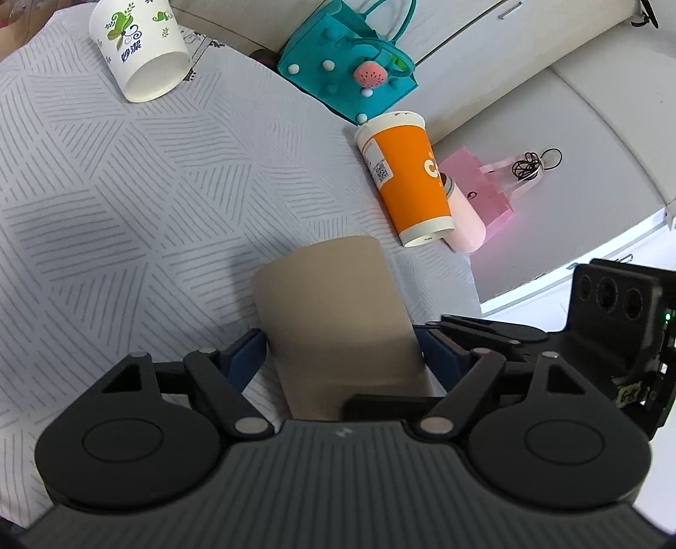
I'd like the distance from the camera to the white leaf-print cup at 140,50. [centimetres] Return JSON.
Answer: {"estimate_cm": 12.6}
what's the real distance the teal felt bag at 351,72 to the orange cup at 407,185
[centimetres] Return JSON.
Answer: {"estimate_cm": 47.0}
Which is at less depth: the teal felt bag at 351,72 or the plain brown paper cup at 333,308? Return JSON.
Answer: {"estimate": "plain brown paper cup"}
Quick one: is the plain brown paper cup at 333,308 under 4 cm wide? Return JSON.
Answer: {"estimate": false}
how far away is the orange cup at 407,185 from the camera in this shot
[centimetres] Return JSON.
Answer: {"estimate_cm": 29.7}
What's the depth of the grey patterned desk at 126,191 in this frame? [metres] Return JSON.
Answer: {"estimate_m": 0.140}
